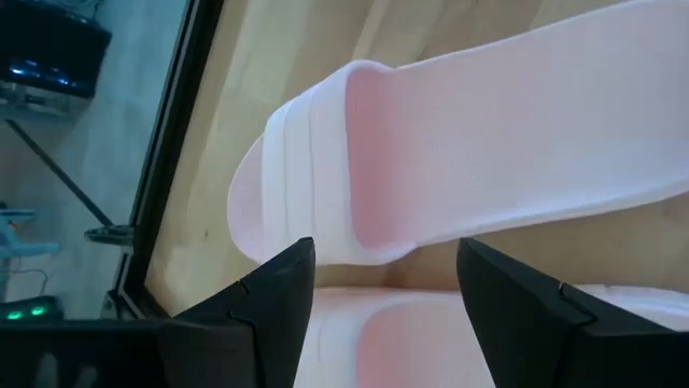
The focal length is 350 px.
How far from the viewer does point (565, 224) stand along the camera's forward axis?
15.6 centimetres

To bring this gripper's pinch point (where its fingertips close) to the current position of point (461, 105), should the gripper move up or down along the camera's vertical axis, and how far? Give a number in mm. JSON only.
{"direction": "up", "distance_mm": 61}

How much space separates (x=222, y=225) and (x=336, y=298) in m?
0.14

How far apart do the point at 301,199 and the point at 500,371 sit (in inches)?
4.55

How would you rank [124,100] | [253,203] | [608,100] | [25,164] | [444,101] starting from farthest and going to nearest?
[25,164] > [124,100] > [253,203] > [444,101] > [608,100]

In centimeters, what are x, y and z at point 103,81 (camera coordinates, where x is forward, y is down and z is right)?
(211.5, -71.1, -149.5)

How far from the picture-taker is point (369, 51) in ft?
0.70

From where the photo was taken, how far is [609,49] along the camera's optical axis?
0.425 feet

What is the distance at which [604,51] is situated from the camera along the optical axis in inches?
5.14

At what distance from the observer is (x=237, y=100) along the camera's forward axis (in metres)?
0.27

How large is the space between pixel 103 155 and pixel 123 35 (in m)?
0.72

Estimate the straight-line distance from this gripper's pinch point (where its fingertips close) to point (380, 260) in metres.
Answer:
0.05

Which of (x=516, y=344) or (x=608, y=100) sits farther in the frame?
(x=608, y=100)

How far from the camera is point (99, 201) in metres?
2.11

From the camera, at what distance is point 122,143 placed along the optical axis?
6.523 feet

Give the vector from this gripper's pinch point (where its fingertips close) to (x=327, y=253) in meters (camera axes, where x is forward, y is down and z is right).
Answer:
(0.052, 0.007, -0.019)

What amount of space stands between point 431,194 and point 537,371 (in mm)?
107

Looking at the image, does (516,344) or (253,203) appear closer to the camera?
(516,344)

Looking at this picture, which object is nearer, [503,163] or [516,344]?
[516,344]

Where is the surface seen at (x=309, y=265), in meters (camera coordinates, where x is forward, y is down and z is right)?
(0.098, 0.019, -0.011)

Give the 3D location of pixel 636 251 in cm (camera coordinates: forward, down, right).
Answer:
(14.3, 2.2, 12.0)

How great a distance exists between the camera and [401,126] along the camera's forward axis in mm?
175

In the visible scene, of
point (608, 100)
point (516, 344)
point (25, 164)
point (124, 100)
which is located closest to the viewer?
point (516, 344)

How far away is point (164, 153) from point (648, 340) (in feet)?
1.13

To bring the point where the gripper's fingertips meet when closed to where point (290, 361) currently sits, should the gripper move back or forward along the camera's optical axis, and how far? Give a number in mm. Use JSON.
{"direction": "back", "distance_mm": 28}

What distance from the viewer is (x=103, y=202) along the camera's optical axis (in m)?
2.08

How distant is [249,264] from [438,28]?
201 mm
